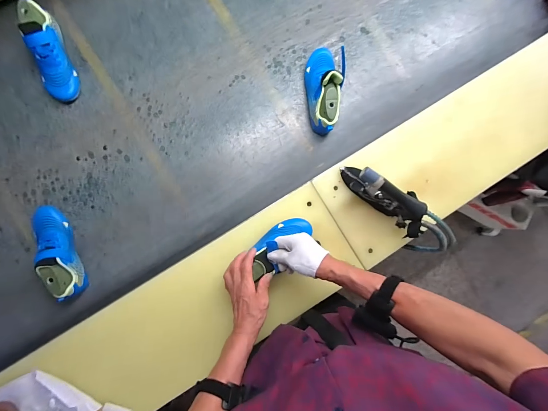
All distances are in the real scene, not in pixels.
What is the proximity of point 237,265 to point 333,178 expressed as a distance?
1.032 ft

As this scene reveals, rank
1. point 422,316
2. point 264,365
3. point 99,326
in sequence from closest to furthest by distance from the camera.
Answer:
point 422,316
point 264,365
point 99,326

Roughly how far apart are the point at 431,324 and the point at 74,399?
0.704 metres

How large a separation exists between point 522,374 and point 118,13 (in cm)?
105.8

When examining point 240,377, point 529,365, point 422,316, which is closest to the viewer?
point 529,365

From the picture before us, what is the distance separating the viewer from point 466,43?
771 mm

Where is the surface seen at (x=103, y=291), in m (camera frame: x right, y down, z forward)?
(-0.419, 0.212, 0.645)

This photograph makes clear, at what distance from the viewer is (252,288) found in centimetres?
51.1

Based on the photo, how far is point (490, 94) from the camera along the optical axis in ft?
2.149

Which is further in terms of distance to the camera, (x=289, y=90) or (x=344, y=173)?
(x=289, y=90)

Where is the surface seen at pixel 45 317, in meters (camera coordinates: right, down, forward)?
(-0.547, 0.269, 0.628)

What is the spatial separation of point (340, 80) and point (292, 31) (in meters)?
0.227

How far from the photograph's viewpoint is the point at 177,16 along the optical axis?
70.9 cm

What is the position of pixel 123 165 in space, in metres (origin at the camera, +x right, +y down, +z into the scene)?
(-0.386, -0.103, 0.675)

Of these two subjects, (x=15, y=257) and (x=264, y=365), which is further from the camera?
(x=15, y=257)

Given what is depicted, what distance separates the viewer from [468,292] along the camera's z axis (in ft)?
4.819

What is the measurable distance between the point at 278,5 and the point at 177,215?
644 mm

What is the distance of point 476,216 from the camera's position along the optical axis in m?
1.426

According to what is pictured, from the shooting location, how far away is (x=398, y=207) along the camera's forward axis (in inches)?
24.51

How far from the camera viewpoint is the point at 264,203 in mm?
689

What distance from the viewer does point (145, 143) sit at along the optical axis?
2.237 ft

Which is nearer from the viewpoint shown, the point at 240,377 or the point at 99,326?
the point at 240,377

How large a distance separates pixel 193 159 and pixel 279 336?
0.472 m
